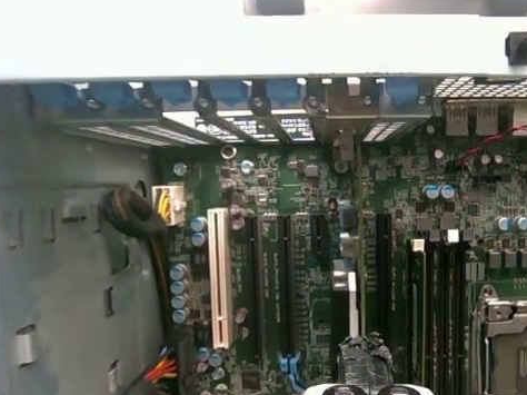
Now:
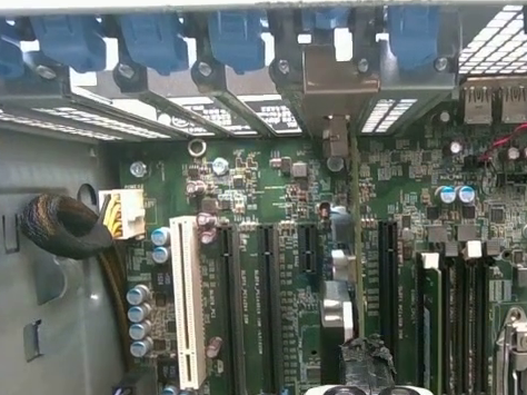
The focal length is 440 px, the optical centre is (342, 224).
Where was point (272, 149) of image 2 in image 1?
[290, 154]
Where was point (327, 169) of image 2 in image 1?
[334, 171]
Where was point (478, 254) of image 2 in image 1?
[456, 240]
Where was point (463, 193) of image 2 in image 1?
[444, 190]
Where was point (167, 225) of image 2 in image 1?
[204, 215]
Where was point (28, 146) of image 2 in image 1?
[106, 151]
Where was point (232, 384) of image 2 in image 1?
[256, 345]
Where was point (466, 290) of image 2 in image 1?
[447, 270]
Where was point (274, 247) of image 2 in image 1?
[290, 234]
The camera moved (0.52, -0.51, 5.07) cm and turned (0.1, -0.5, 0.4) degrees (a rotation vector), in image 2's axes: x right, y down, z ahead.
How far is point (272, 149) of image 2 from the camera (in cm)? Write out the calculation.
In image 1: (290, 154)
Lens distortion: small
Without the rotation = (290, 154) rotated by (-0.1, 0.5, -0.4) degrees = (293, 155)
Disparity in x = 293 - 272 = 21 px
Pixels from centre = 293 - 342 = -49 px
Depth = (focal length × move right - pixels from centre × move ahead) / disparity = (440 × 0.52 - (-49) × 5.07) / 21 = (228.8 - (-248.43)) / 21 = 477.23 / 21 = 22.7 cm
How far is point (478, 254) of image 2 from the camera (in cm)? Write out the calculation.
In image 1: (456, 240)
Lens distortion: small
Without the rotation = (456, 240) rotated by (-0.1, 0.5, -0.4) degrees = (460, 240)
Disparity in x = 460 - 478 = -18 px
Pixels from centre = 460 - 342 = 118 px
Depth = (focal length × move right - pixels from centre × move ahead) / disparity = (440 × 0.52 - 118 × 5.07) / (-18) = (228.8 - 598.26) / (-18) = -369.46 / (-18) = 20.5 cm
